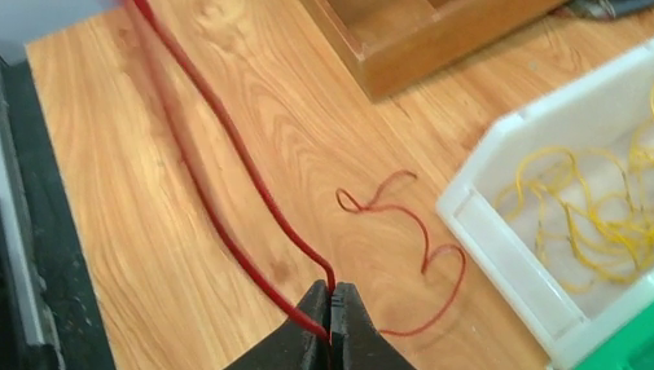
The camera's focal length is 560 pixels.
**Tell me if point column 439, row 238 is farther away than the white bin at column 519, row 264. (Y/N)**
Y

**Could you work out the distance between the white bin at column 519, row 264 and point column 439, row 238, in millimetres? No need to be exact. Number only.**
71

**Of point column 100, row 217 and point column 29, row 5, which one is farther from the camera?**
point column 29, row 5

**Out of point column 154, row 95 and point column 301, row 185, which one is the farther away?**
point column 154, row 95

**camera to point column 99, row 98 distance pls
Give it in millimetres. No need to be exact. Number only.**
483

